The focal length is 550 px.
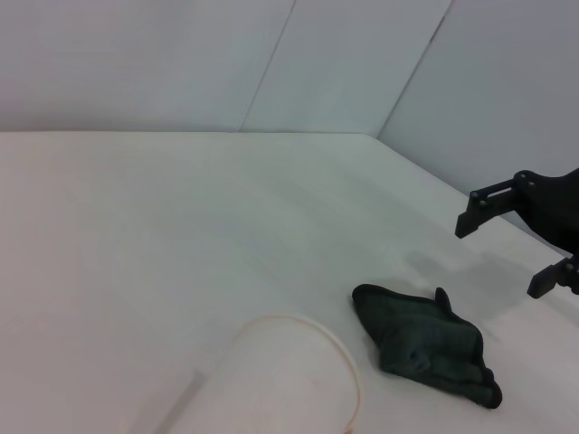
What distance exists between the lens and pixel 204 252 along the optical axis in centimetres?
41.6

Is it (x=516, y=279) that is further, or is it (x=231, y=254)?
(x=516, y=279)

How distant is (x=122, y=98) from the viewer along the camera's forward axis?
520mm

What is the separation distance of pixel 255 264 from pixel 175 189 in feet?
0.352

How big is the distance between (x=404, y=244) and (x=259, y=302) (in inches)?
10.28

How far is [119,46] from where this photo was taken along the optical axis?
0.482 meters

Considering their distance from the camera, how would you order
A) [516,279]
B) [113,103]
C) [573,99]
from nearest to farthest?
[113,103], [516,279], [573,99]

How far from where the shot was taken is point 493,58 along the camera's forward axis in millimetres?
865

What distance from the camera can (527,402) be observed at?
1.417 ft

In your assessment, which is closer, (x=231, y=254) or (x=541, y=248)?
(x=231, y=254)

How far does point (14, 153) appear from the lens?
16.53 inches

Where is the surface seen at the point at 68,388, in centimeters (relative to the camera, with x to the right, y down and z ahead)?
(-10.2, 8.0, 26.5)

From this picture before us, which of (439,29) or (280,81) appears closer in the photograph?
(280,81)

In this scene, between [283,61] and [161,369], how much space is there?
454 mm

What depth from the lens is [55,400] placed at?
0.256m

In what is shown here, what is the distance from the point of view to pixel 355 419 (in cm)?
32.7

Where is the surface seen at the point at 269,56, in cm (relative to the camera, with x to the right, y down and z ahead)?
(-1.7, -18.7, 63.4)

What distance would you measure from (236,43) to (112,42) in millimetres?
148

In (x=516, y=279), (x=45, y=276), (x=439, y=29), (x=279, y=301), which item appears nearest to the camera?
(x=45, y=276)

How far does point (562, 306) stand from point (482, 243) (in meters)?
0.122

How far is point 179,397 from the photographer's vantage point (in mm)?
288

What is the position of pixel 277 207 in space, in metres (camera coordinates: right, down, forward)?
(-0.006, -0.012, 0.539)

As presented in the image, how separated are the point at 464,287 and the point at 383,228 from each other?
106 mm
